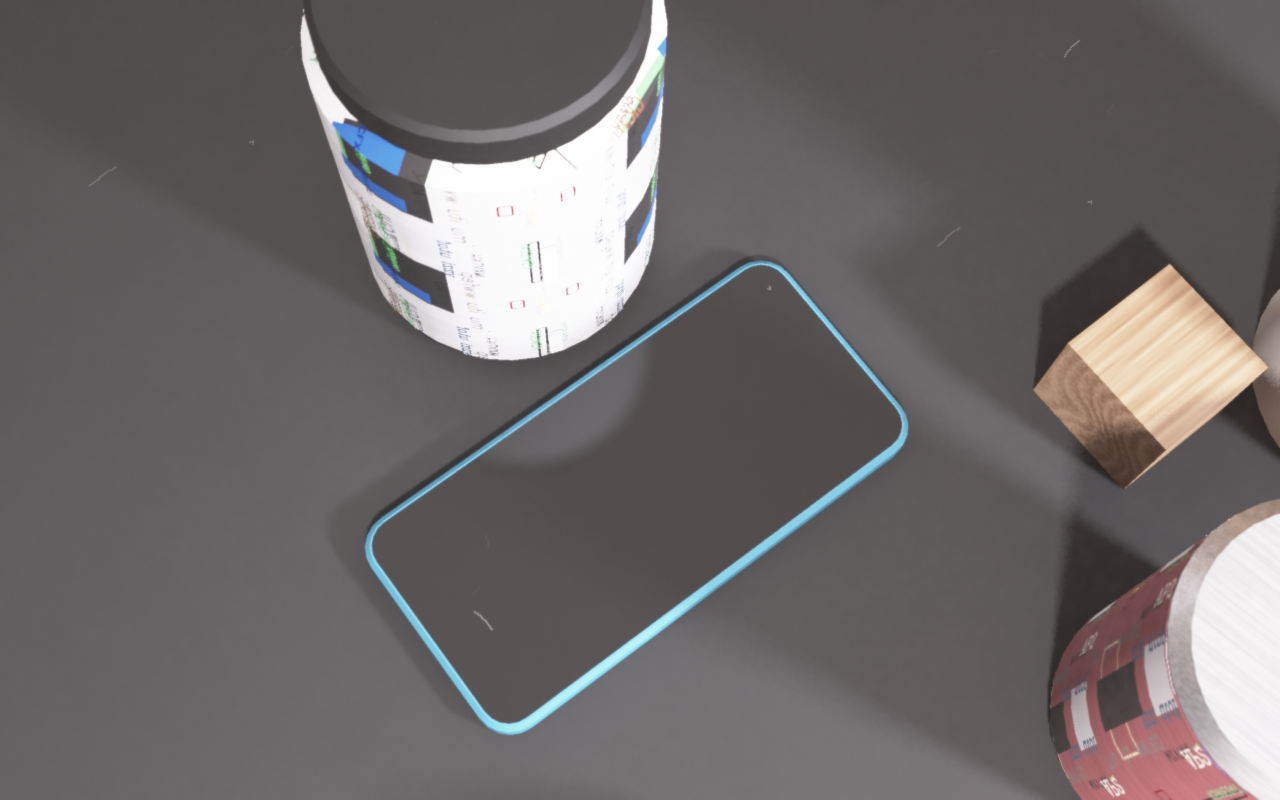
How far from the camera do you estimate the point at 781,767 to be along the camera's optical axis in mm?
458

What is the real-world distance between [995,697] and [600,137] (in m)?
0.20

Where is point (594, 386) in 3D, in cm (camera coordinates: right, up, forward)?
(-1.3, 0.4, 48.4)

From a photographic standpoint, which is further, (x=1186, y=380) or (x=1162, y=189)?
(x=1162, y=189)

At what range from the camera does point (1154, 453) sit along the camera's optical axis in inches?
17.93

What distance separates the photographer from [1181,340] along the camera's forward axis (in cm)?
45.9

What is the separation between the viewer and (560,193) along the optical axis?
393mm

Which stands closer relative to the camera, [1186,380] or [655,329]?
[1186,380]

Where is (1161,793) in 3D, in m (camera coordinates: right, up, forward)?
(0.125, -0.095, 0.396)

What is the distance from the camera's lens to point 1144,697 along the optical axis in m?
0.38

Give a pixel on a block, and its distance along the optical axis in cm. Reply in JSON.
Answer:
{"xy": [1147, 376], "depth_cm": 45.5}

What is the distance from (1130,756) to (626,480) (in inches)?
6.19

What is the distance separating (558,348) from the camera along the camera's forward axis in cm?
48.8

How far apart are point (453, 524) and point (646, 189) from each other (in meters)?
0.11

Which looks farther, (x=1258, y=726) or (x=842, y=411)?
(x=842, y=411)

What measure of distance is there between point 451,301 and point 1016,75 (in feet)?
0.67

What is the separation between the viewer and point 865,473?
47.9 cm

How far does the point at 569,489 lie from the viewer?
474 mm
